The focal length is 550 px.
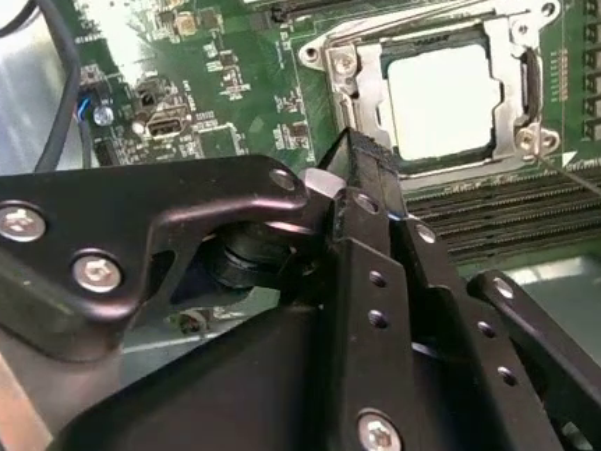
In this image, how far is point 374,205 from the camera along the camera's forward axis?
13.4 centimetres

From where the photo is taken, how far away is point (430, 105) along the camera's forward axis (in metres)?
0.218

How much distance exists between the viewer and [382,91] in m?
0.216

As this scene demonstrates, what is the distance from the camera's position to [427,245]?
128 millimetres

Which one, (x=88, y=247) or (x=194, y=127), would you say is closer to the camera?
(x=88, y=247)

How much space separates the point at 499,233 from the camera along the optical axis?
255mm

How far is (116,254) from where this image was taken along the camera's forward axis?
76mm

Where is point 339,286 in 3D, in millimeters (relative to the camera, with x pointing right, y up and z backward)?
(6, -10, -90)

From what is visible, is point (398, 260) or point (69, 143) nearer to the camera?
point (398, 260)

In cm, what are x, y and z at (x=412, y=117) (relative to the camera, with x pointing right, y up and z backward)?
(4.5, 4.4, -22.1)

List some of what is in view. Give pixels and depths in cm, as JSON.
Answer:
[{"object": "metal-framed socket", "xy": [361, 94], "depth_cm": 21.7}, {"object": "cpu", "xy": [445, 99], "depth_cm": 21.7}]

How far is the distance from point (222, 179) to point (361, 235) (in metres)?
0.030

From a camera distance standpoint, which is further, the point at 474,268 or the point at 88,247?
the point at 474,268

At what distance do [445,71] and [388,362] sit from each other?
162 millimetres

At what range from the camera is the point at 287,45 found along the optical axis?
214mm

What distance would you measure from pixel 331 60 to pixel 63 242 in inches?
6.30

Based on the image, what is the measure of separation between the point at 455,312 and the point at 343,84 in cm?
14.0

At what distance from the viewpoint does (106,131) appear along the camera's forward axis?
0.232m
